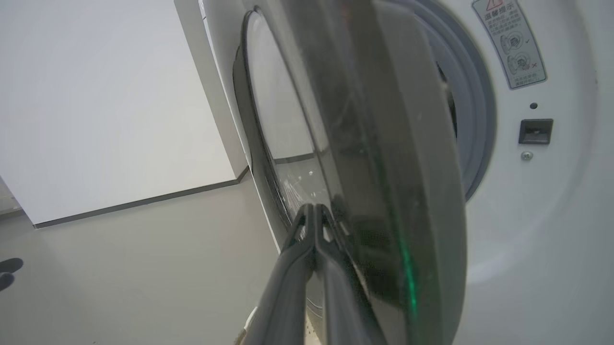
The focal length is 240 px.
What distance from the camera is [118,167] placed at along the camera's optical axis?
1403 millimetres

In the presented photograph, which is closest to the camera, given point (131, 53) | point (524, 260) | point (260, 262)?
point (524, 260)

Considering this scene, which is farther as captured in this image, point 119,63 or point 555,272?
point 119,63

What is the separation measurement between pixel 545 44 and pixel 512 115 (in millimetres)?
52

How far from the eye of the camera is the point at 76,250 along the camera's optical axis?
3.710 feet

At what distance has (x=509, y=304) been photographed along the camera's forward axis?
0.223 m

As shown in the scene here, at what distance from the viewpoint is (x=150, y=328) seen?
0.637 metres

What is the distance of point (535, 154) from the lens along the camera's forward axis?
177 millimetres

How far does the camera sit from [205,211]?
3.994ft

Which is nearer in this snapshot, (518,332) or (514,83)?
(514,83)

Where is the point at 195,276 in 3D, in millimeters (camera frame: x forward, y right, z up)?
(796, -378, -358)

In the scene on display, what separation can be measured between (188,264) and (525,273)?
0.949 m

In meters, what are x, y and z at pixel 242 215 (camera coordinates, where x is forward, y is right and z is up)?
(1.102, -0.303, -0.206)

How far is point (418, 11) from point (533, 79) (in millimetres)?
103

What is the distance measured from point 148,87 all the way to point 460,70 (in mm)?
1513

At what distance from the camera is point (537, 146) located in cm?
17.5

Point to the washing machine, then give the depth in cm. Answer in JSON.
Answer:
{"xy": [551, 230], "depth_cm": 18.2}

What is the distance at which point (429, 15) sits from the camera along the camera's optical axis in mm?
190
